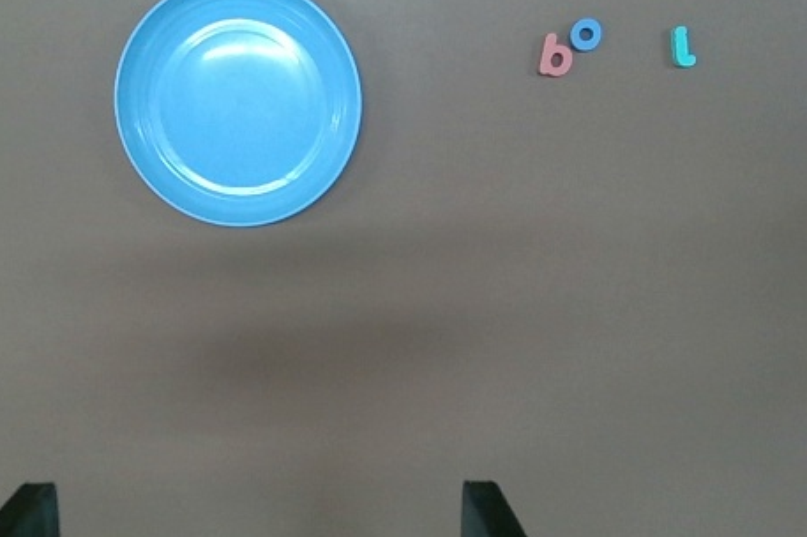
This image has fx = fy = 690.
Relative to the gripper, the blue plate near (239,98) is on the left.
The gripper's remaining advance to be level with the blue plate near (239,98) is 41 centimeters.
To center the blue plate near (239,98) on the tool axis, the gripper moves 5 centimeters left and 14 centimeters up.
